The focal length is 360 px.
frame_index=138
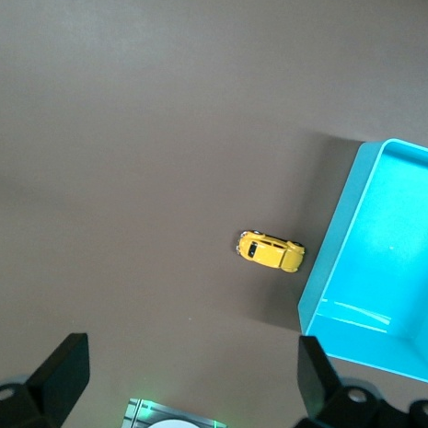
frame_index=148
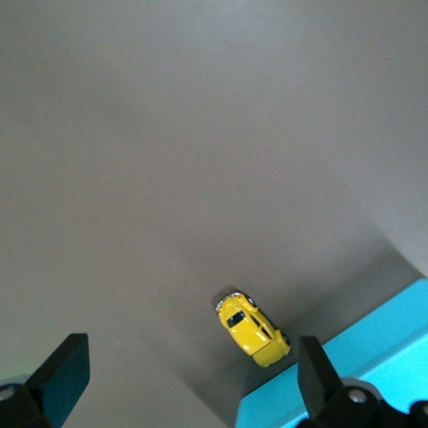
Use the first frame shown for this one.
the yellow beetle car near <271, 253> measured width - 48 millimeters
